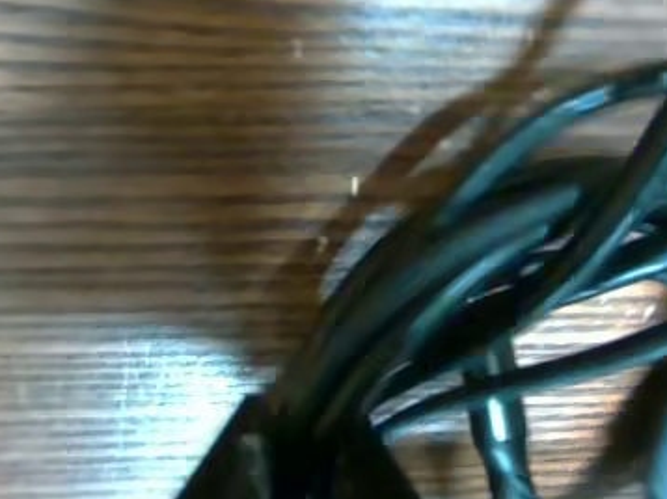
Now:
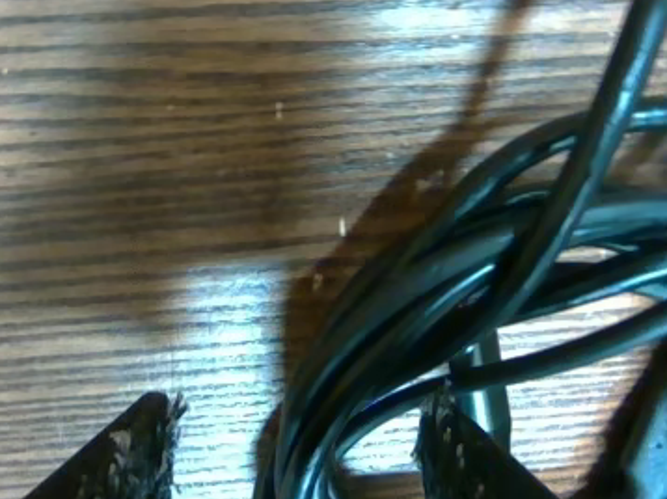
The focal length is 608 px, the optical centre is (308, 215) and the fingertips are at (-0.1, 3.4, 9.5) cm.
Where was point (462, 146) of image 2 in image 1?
[493, 106]
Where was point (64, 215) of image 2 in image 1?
[44, 148]
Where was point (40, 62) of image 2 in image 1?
out of view
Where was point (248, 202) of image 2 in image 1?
[253, 150]
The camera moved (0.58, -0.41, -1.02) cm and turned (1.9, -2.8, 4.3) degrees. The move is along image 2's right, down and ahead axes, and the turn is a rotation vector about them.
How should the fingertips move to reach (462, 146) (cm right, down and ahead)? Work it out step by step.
Match in image 1: (493, 106)
Lens distortion: small
Without the rotation = (493, 106) rotated by (-1.9, 2.8, -4.3) degrees = (517, 110)
Shift in x = 517 - 462 = 55 px
Pixels from centre = 517 - 308 = 209 px
Depth = (focal length * move right - pixels from centre * move ahead) / shift = (608 * 0.58 - 209 * (-1.02)) / 55 = (352.64 - (-213.18)) / 55 = 565.82 / 55 = 10.3 cm
Right of the camera = (x - centre x) * depth / focal length = (462 - 308) * 10.3 / 608 = 2.6 cm
Down from the camera = (y - centre y) * depth / focal length = (146 - 215) * 10.3 / 608 = -1.2 cm
From the fingertips = (right, down, depth) - fingertips = (2.6, -1.2, 10.3) - (-0.1, 3.4, 9.5) = (2.7, -4.6, 0.8) cm
Between the fingers? no
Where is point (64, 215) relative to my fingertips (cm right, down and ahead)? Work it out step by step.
Match in image 1: (44, 148)
Lens distortion: small
Without the rotation = (44, 148) rotated by (-1.9, 2.8, -4.3) degrees = (76, 188)
Shift in y = 188 - 215 = -27 px
Pixels from centre = 188 - 215 = -27 px
Depth = (focal length * move down - pixels from centre * move ahead) / shift = (608 * (-0.41) - (-27) * (-1.02)) / (-27) = (-249.28 - 27.54) / (-27) = -276.82 / (-27) = 10.3 cm
Right of the camera = (x - centre x) * depth / focal length = (64 - 308) * 10.3 / 608 = -4.1 cm
Down from the camera = (y - centre y) * depth / focal length = (215 - 215) * 10.3 / 608 = 0.0 cm
From the fingertips = (right, down, depth) - fingertips = (-4.1, 0.0, 10.3) - (-0.1, 3.4, 9.5) = (-4.0, -3.4, 0.8) cm
Between the fingers? no
